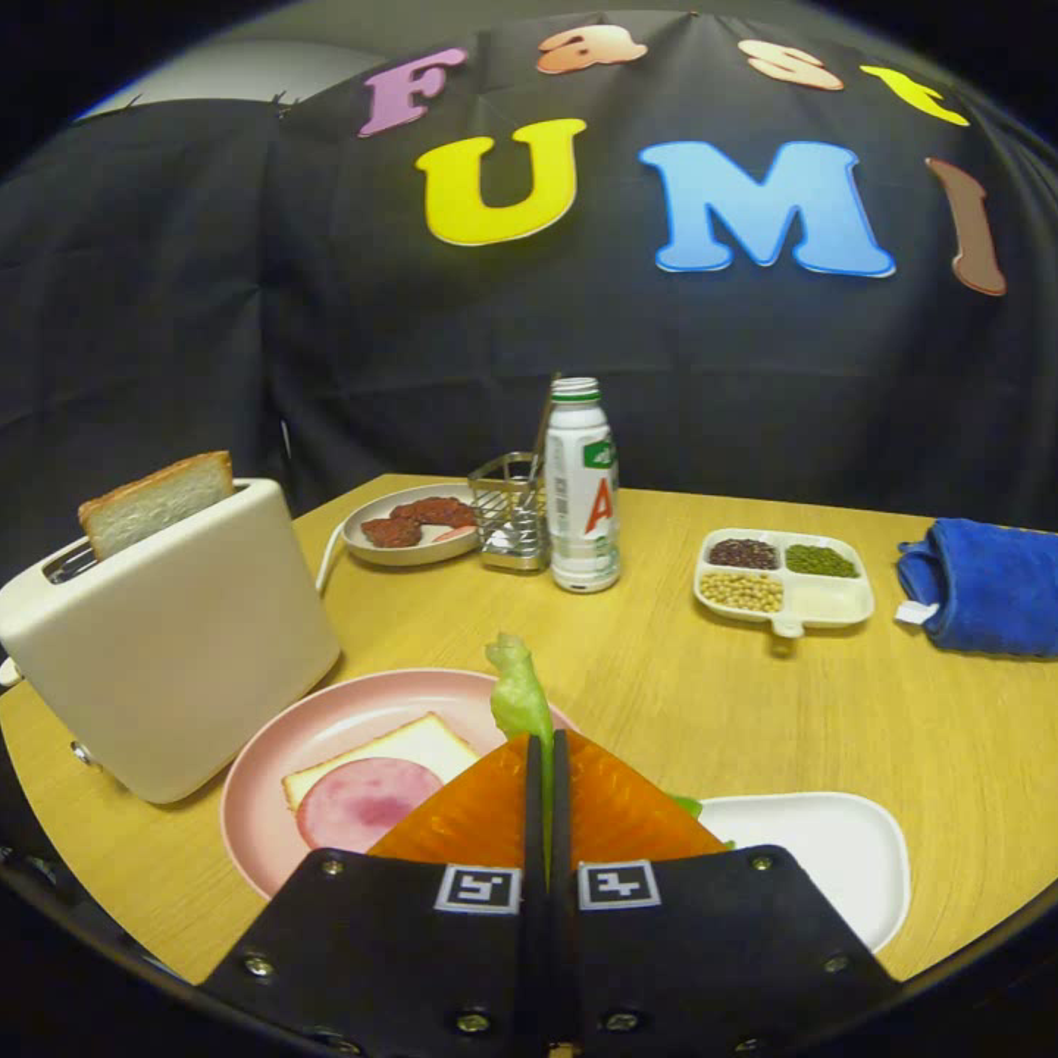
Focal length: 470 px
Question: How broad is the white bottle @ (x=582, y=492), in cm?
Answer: 6.0 cm

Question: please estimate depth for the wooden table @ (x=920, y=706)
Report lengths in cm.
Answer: 23.1 cm

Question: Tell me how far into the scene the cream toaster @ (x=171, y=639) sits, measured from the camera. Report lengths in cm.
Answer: 19.2 cm

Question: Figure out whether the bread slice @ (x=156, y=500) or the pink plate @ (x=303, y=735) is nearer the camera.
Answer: The bread slice

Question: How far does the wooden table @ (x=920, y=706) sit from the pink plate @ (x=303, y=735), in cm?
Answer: 41.7 cm

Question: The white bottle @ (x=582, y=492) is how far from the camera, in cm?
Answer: 38.1 cm

